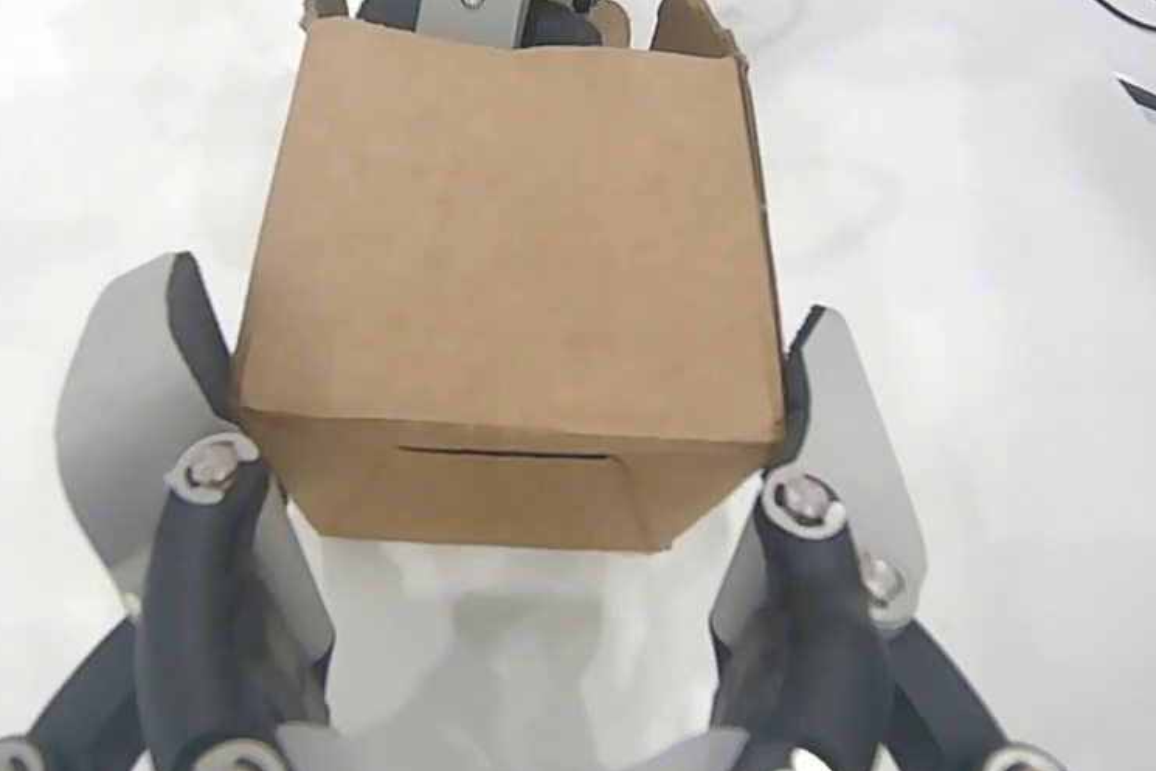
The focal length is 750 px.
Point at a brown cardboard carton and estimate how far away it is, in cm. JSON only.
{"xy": [515, 326], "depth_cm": 11.2}
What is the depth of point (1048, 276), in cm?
22.7
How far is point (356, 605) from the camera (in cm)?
16.6
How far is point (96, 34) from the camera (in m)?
0.260
